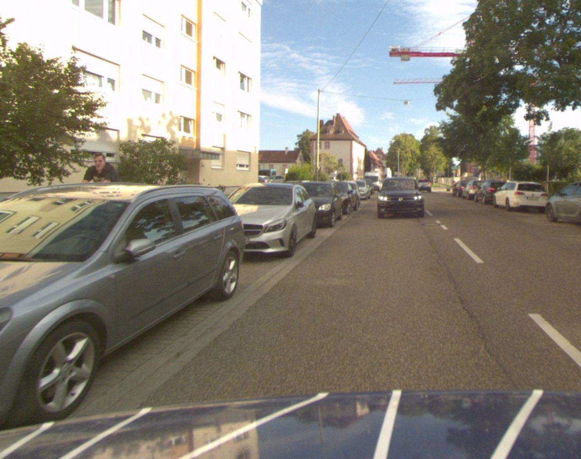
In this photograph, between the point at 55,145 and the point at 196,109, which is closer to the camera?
the point at 55,145

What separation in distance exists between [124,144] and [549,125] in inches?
831

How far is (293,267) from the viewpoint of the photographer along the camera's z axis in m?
8.43

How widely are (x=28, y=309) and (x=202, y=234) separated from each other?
2224 millimetres

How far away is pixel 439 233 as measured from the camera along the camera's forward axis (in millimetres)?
12308

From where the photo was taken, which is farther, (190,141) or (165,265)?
(190,141)

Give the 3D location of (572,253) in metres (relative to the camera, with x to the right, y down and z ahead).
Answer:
(6.35, 0.62, 8.30)

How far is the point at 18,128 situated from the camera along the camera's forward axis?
11.0 metres

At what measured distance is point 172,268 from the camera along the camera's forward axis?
450 cm

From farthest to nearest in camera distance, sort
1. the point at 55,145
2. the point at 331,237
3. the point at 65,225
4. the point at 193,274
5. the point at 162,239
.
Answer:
1. the point at 331,237
2. the point at 55,145
3. the point at 193,274
4. the point at 162,239
5. the point at 65,225

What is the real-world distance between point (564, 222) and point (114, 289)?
41.8 ft

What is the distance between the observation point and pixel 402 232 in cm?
1303

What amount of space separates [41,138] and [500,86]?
19.7 metres

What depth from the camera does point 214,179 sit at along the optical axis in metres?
27.5

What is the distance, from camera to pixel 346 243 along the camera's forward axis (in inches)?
432

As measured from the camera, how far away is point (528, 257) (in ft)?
26.8

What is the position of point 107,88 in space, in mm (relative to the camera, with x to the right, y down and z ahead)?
(-7158, -5865, 19051)

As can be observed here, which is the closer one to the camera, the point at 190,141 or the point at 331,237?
the point at 331,237

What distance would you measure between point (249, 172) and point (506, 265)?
1021 inches

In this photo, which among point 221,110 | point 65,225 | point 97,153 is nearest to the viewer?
point 65,225

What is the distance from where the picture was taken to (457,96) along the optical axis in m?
16.9

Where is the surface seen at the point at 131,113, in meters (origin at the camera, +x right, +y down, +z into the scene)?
(-6.59, -5.14, 20.09)

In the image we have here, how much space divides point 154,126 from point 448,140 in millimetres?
31682
